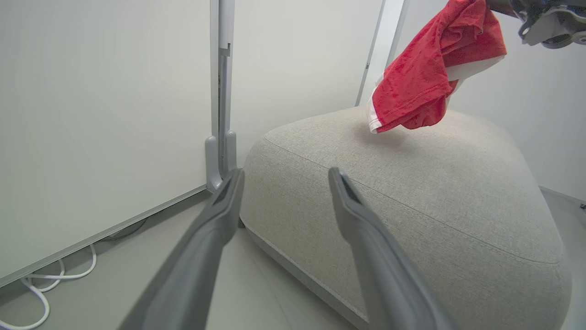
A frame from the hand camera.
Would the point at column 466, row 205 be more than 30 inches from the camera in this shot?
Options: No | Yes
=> No
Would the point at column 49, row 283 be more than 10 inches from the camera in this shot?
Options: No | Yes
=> Yes
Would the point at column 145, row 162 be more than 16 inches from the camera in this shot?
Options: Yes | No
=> Yes
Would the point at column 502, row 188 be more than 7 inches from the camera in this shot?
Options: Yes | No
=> Yes
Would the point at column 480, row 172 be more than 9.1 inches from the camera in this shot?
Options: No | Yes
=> Yes
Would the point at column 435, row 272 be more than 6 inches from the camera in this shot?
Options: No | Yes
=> Yes
